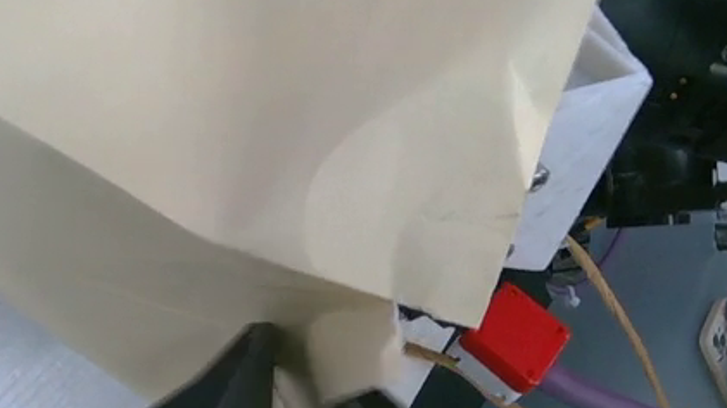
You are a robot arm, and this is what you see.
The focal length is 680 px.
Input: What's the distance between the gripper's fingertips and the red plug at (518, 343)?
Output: approx 4.7 cm
